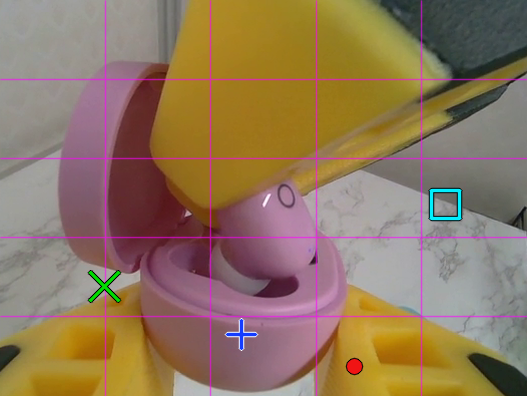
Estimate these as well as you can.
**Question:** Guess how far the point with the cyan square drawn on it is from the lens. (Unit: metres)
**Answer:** about 0.654 metres

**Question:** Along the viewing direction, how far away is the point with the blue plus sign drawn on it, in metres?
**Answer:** about 0.064 metres

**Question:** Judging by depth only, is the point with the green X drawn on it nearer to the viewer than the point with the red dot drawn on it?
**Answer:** no

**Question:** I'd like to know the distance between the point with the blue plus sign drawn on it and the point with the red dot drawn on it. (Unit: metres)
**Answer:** about 0.019 metres

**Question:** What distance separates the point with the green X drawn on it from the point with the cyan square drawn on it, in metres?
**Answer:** about 0.529 metres

